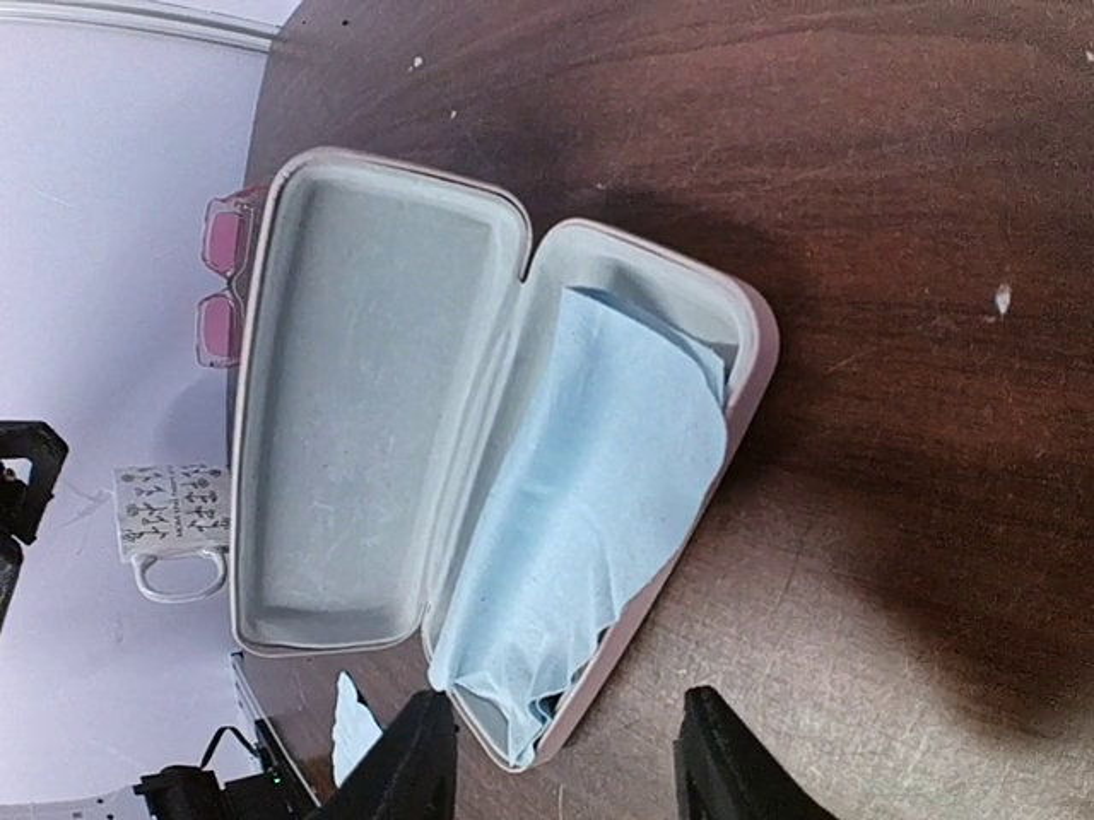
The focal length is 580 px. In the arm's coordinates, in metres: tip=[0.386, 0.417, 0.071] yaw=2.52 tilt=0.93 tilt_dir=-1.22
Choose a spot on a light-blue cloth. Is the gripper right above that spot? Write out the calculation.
Light-blue cloth: pixel (612, 462)
Going straight down, the gripper lands at: (726, 640)
Gap right in the image: about -0.029 m
Gap up in the image: about 0.043 m
Image right, in the arm's axes = (cos(yaw), sin(yaw)) = (cos(2.52), sin(2.52)) = (-0.813, 0.582)
Image up, in the arm's axes = (-sin(yaw), cos(yaw)) = (-0.582, -0.813)
Move = gap right * image right + gap up * image up = -0.029 * (-0.813, 0.582) + 0.043 * (-0.582, -0.813) = (-0.001, -0.052) m
Target = tip + move = (0.386, 0.417) + (-0.001, -0.052) = (0.385, 0.365) m
Distance to move = sqrt((-0.001)^2 + (-0.052)^2) = 0.052 m
Lined up (within 0.02 m)? 0.052 >= 0.02, so no
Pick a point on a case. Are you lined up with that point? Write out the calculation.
Case: pixel (388, 376)
Going straight down, the gripper lands at: (726, 640)
Gap right in the image: about -0.076 m
Gap up in the image: about 0.067 m
Image right, in the arm's axes = (cos(yaw), sin(yaw)) = (cos(2.52), sin(2.52)) = (-0.813, 0.582)
Image up, in the arm's axes = (-sin(yaw), cos(yaw)) = (-0.582, -0.813)
Move = gap right * image right + gap up * image up = -0.076 * (-0.813, 0.582) + 0.067 * (-0.582, -0.813) = (0.023, -0.099) m
Target = tip + move = (0.386, 0.417) + (0.023, -0.099) = (0.409, 0.318) m
Distance to move = sqrt(0.023^2 + (-0.099)^2) = 0.102 m
Lined up (within 0.02 m)? 0.102 >= 0.02, so no
